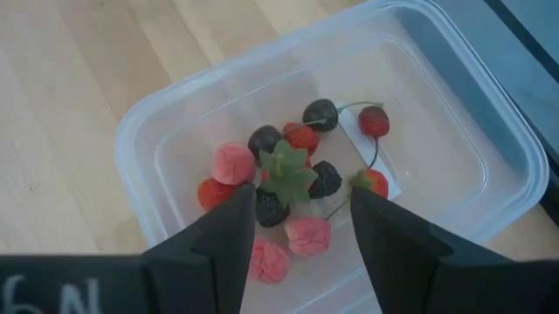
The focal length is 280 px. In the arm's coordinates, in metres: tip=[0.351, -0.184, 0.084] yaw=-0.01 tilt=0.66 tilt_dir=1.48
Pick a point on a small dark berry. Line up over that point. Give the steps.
Small dark berry: pixel (272, 214)
Going straight down, the gripper lands at: (289, 219)
Offset right in the picture ~ -0.010 m
Offset up in the picture ~ 0.003 m
Picture right, in the arm's axes = (cos(yaw), sin(yaw)) = (cos(-0.01), sin(-0.01)) = (1.000, -0.010)
Picture up, in the arm's axes = (-sin(yaw), cos(yaw)) = (0.010, 1.000)
Move = offset right * picture right + offset up * picture up = -0.010 * (1.000, -0.010) + 0.003 * (0.010, 1.000) = (-0.010, 0.003) m
Goal = tip + move = (0.351, -0.184) + (-0.010, 0.003) = (0.341, -0.181) m
Length of the move = sqrt((-0.010)**2 + 0.003**2) = 0.010 m
Lined up to begin with (within 0.02 m)? 0.010 < 0.02, so yes
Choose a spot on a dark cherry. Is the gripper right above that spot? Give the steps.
Dark cherry: pixel (320, 110)
Going straight down, the gripper lands at: (289, 219)
Offset right in the picture ~ 0.021 m
Offset up in the picture ~ 0.072 m
Picture right, in the arm's axes = (cos(yaw), sin(yaw)) = (cos(-0.01), sin(-0.01)) = (1.000, -0.010)
Picture up, in the arm's axes = (-sin(yaw), cos(yaw)) = (0.010, 1.000)
Move = offset right * picture right + offset up * picture up = 0.021 * (1.000, -0.010) + 0.072 * (0.010, 1.000) = (0.022, 0.072) m
Goal = tip + move = (0.351, -0.184) + (0.022, 0.072) = (0.373, -0.112) m
Length of the move = sqrt(0.022**2 + 0.072**2) = 0.075 m
Lined up (within 0.02 m)? 0.075 >= 0.02, so no
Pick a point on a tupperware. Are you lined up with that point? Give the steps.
Tupperware: pixel (387, 53)
Going straight down, the gripper lands at: (289, 219)
Offset right in the picture ~ 0.082 m
Offset up in the picture ~ 0.133 m
Picture right, in the arm's axes = (cos(yaw), sin(yaw)) = (cos(-0.01), sin(-0.01)) = (1.000, -0.010)
Picture up, in the arm's axes = (-sin(yaw), cos(yaw)) = (0.010, 1.000)
Move = offset right * picture right + offset up * picture up = 0.082 * (1.000, -0.010) + 0.133 * (0.010, 1.000) = (0.083, 0.132) m
Goal = tip + move = (0.351, -0.184) + (0.083, 0.132) = (0.434, -0.052) m
Length of the move = sqrt(0.083**2 + 0.132**2) = 0.156 m
Lined up (within 0.02 m)? 0.156 >= 0.02, so no
